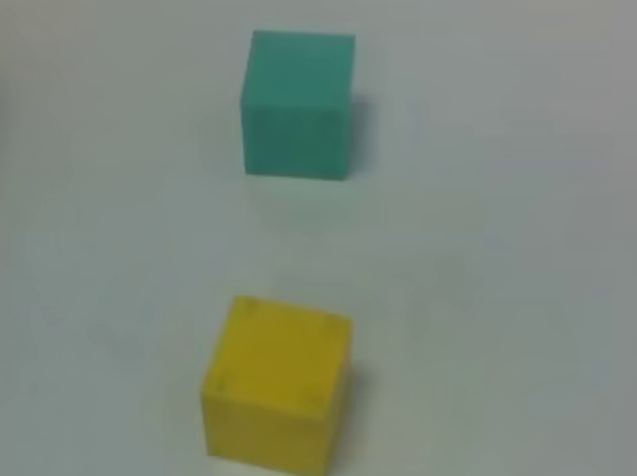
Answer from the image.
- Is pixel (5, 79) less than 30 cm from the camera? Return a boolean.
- False
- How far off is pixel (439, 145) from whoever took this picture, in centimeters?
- About 50.9 cm
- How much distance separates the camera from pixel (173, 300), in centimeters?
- About 45.3 cm
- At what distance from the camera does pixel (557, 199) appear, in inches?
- About 19.2 in
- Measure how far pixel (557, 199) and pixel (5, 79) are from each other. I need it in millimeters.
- About 244 mm
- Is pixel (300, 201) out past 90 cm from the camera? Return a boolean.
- False
